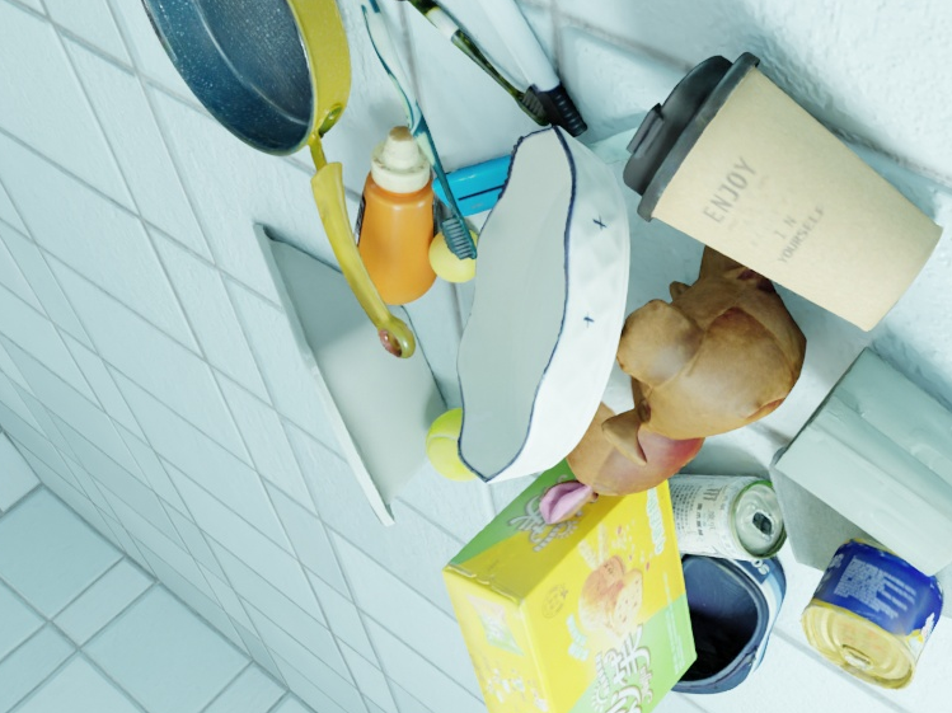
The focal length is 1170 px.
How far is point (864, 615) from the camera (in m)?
0.690
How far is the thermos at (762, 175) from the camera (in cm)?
55.9
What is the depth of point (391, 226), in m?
0.807
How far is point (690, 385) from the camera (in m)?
0.627
